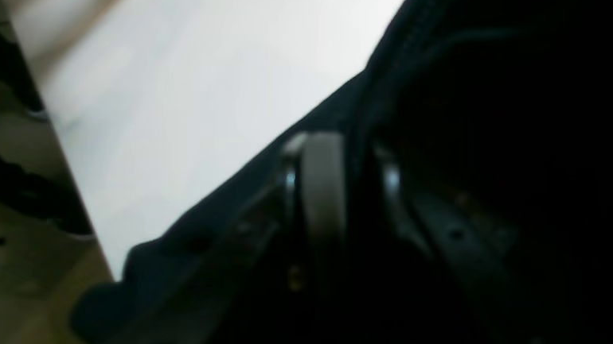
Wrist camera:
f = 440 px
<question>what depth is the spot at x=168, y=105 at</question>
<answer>roughly 22.5 centimetres</answer>
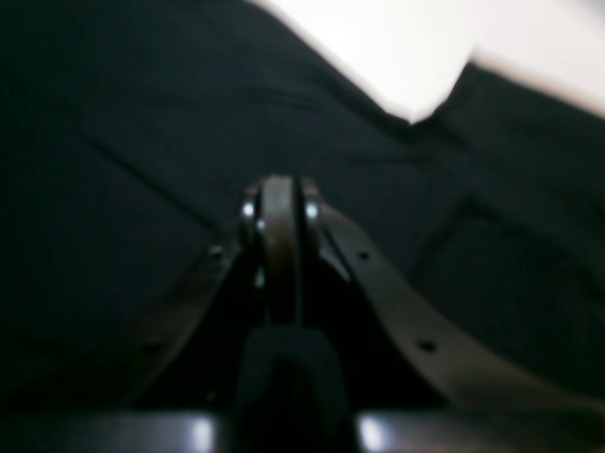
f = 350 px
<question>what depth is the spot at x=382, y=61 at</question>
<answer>roughly 29.8 centimetres</answer>
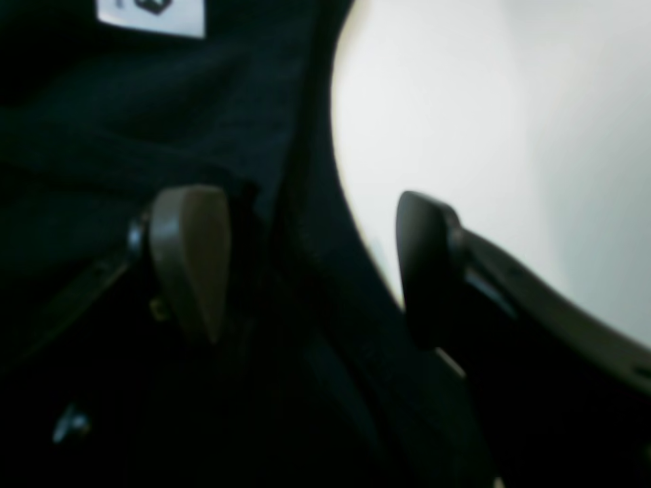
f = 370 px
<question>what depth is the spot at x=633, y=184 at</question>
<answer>roughly 14.1 centimetres</answer>
